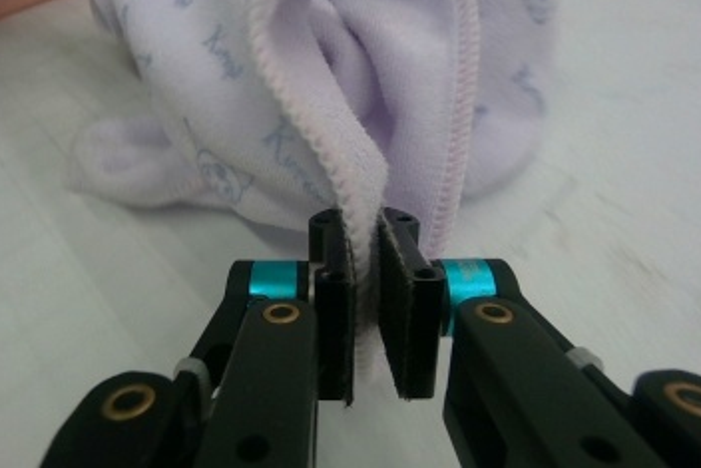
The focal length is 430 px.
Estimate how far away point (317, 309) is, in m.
0.079
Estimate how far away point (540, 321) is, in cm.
7.4
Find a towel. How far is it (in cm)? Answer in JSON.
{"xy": [321, 86], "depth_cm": 10.2}
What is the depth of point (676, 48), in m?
0.227
